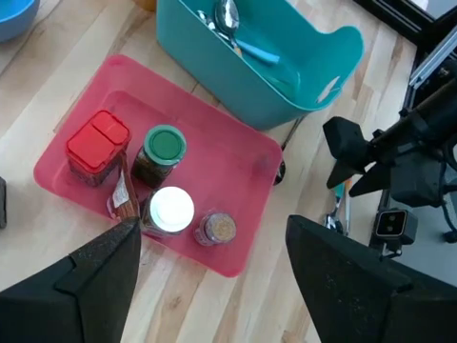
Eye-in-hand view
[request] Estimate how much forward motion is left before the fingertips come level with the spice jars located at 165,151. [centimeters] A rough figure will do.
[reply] 21 cm or so.
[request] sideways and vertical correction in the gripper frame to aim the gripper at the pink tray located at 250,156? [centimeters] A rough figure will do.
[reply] It's 8 cm to the right and 7 cm down.
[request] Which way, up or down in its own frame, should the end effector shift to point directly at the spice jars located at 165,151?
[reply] Move the gripper down.
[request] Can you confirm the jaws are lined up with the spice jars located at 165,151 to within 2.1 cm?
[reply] no
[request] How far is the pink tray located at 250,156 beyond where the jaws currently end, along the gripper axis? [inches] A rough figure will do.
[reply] The pink tray located at 250,156 is 13 in ahead.
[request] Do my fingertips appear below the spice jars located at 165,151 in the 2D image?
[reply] Yes.
